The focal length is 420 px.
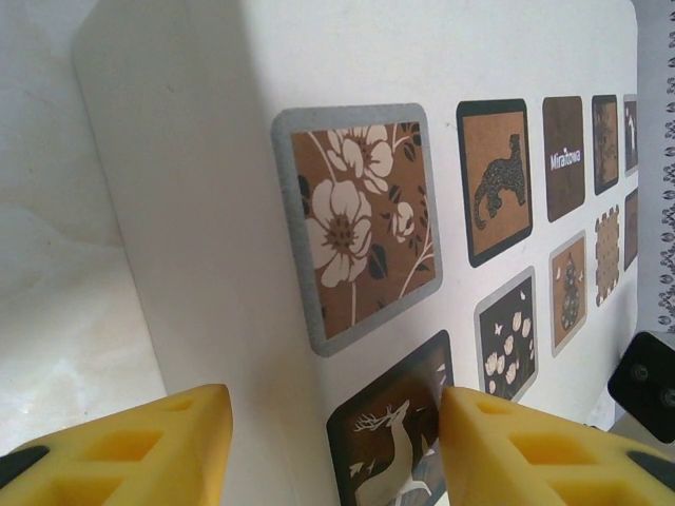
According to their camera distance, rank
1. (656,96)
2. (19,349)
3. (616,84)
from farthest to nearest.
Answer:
(656,96) → (616,84) → (19,349)

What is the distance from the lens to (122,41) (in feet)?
0.283

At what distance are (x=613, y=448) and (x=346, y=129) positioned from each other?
0.066 metres

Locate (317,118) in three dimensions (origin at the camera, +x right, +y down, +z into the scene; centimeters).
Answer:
(-0.2, -2.1, 6.4)

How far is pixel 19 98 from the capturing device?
10.5cm

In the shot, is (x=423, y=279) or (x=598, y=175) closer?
(x=423, y=279)

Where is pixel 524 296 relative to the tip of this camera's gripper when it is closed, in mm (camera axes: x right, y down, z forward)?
(56, -22, 28)

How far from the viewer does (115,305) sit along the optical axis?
123mm

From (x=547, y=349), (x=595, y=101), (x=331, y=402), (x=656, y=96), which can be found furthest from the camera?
(x=656, y=96)

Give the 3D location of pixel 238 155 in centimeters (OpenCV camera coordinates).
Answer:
(-1.5, -1.6, 6.7)

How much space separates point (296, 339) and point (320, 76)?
0.042 meters

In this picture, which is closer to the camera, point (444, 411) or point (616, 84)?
point (444, 411)

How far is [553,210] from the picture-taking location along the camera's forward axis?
13.4 centimetres

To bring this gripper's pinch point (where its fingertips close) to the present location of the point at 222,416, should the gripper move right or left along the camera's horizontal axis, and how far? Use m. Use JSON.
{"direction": "left", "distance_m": 0.023}

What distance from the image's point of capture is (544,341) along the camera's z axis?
0.136 meters

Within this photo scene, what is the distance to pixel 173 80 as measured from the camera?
7.5cm

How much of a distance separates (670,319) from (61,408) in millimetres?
731

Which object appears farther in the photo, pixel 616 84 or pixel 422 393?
pixel 616 84

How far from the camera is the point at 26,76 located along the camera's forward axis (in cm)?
10.6

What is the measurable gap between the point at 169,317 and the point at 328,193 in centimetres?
6.7

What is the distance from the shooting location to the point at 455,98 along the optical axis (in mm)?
90

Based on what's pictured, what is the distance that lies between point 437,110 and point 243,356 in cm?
6.5

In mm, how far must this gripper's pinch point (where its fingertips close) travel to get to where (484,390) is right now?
42

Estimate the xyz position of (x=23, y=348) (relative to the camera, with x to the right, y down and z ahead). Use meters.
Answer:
(-0.081, 0.024, 0.108)

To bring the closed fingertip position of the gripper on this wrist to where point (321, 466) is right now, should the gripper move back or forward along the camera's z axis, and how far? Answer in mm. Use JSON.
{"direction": "back", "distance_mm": 21}

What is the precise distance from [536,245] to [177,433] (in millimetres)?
110

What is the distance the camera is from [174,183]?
0.283 ft
